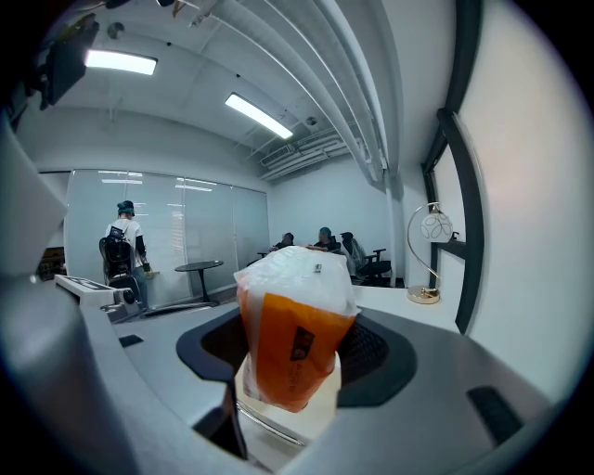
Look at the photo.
Distance, the tissue pack at [295, 346] to point [200, 209], in centimeters?
It's about 319 centimetres.

Distance, point [212, 237] to point [333, 222], in centimeters?
It's about 264 centimetres.

Distance, point [169, 281] to point [427, 224], in centimeters?
It's about 335 centimetres.

Distance, point [229, 112] to point [297, 195], in centimeters?
It's about 238 centimetres.

camera to the tissue pack at [295, 346] distance pls
I need it in centimeters.
It's roughly 7 centimetres from the lens.

What's the depth of point [212, 237] in this frame, in centimeters?
Maybe 269 centimetres.

Work out whether point [169, 281] or point [427, 224] is the more distant one.
I'd go with point [169, 281].

